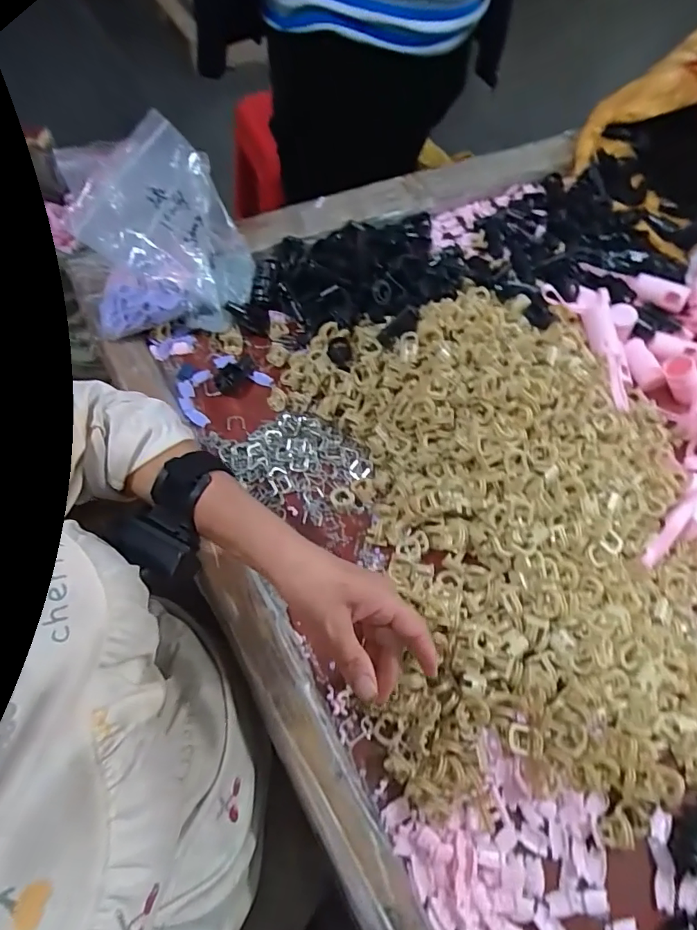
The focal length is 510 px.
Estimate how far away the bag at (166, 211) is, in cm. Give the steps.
Edge pixels: (150, 110), (218, 331)
Real size ~ 27.0 cm
Apparent size = sqrt((218 - 150)**2 + (331 - 110)**2) = 231 px
Distance from the camera = focal length * real size / apparent size = 510 * 27.0 / 231 = 59.6 cm
